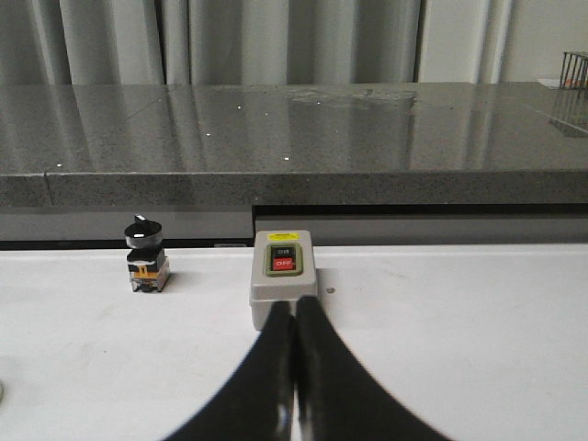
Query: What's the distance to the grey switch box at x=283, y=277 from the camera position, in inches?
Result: Maybe 16 inches.
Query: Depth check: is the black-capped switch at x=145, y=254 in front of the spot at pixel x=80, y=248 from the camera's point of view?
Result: Yes
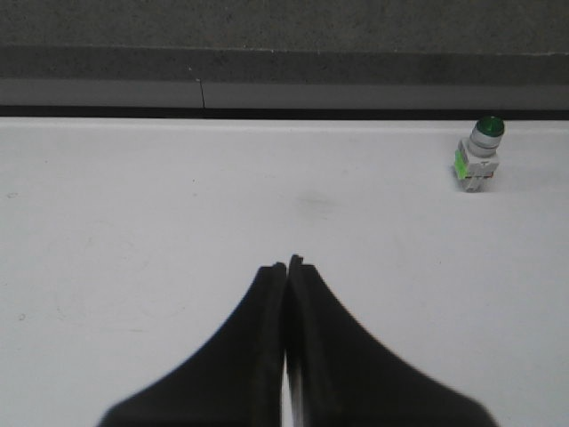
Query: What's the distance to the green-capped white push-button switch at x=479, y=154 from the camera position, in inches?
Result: Maybe 17 inches.
